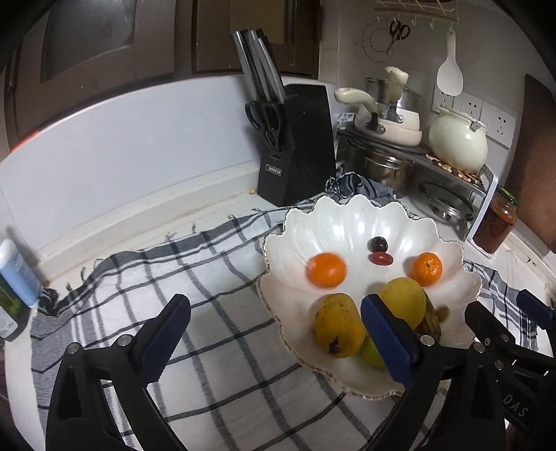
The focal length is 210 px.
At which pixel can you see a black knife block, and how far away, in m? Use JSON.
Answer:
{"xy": [299, 146], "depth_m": 0.338}

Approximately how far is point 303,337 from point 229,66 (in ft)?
1.617

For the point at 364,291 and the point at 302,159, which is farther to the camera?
the point at 302,159

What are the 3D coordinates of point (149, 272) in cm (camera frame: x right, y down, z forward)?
(-18.2, 5.3, 26.9)

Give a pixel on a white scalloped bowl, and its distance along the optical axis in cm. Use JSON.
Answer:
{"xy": [351, 222], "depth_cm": 30.9}

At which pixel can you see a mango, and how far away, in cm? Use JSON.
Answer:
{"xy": [339, 324], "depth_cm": 17.8}

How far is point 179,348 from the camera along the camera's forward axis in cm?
19.4

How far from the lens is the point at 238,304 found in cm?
24.6

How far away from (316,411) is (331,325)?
3.55 inches

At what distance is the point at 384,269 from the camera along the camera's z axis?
281 millimetres

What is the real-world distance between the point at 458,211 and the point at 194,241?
0.526m

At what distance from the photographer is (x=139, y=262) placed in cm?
27.9

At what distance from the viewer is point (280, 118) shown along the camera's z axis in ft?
0.954

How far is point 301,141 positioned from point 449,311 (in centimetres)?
34.5

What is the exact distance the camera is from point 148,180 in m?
0.320

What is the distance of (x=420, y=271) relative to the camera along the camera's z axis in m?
0.238

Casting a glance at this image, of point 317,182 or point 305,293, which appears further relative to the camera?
point 317,182

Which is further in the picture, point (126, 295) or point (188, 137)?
point (188, 137)

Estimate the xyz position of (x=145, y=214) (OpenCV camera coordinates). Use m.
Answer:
(-0.232, -0.039, 0.332)

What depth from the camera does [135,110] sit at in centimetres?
23.7
